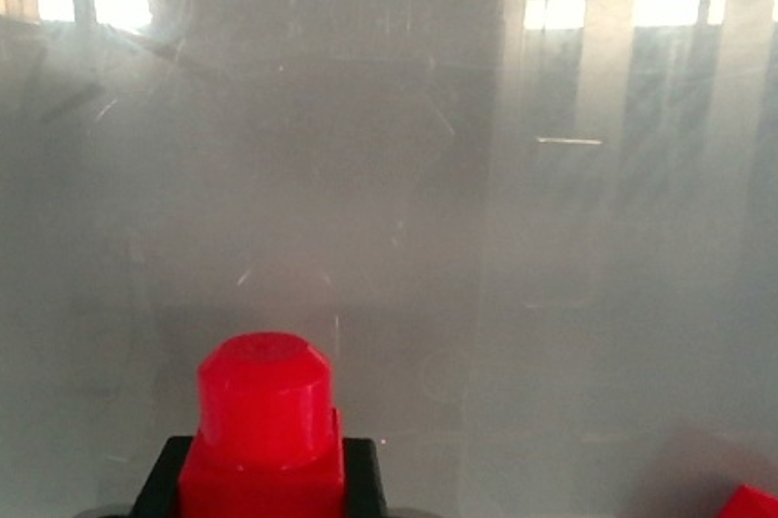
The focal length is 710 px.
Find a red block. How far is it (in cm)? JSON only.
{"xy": [260, 486], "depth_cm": 13.2}
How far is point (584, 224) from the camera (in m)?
0.165
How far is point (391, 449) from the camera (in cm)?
18.2
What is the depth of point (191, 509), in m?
0.132
